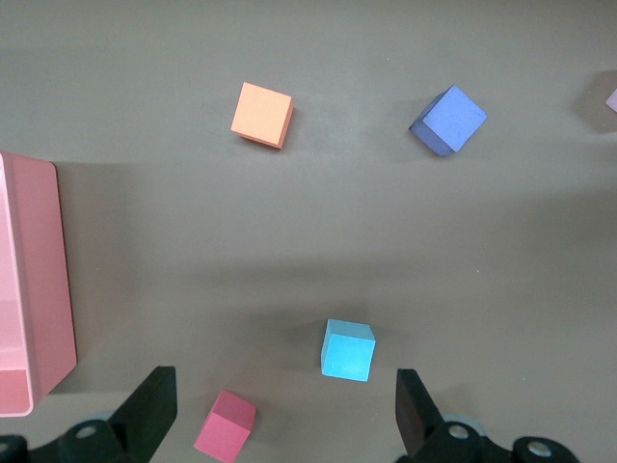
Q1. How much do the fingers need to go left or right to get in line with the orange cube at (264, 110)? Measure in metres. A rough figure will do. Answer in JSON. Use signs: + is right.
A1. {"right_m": -0.05}

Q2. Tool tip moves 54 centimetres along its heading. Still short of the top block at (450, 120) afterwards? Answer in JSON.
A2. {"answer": false}

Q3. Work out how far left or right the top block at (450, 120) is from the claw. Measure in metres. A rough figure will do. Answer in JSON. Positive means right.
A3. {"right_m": 0.18}

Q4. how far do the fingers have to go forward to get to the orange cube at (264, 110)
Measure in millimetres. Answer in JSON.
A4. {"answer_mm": 295}

